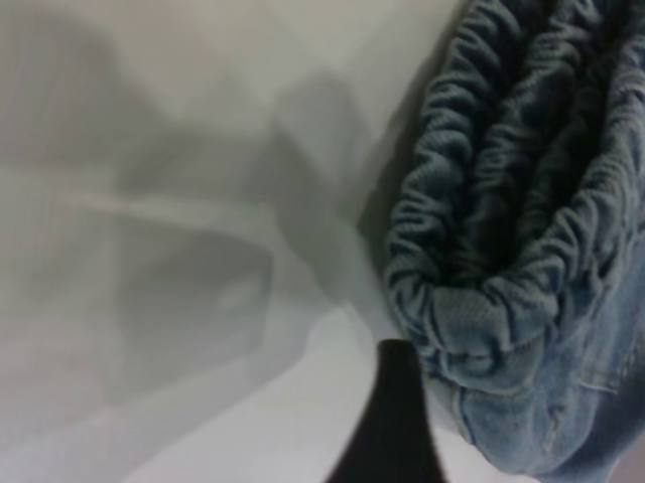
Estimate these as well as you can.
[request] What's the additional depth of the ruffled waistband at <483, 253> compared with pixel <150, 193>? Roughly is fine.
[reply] approx. 4 cm
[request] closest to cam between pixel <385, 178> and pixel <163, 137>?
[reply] pixel <163, 137>
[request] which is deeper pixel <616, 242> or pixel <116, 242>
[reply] pixel <616, 242>
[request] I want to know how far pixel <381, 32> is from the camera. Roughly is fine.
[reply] approx. 11 cm
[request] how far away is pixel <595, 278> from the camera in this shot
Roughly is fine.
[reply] approx. 12 cm
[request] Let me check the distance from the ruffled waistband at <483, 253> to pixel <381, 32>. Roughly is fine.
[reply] approx. 5 cm
